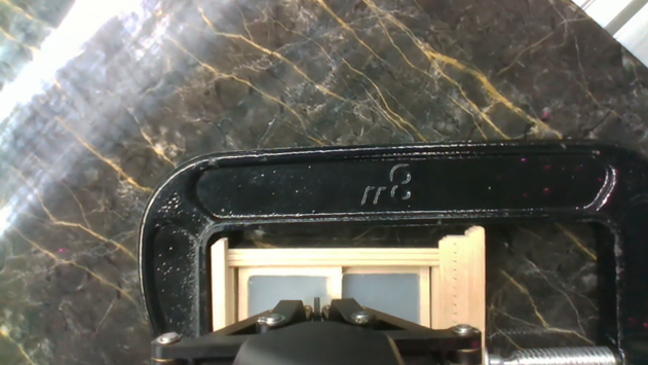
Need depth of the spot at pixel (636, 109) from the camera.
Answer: approx. 259 millimeters
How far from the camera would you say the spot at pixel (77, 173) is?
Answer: approx. 275 millimeters
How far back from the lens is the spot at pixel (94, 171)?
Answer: approx. 275 millimeters
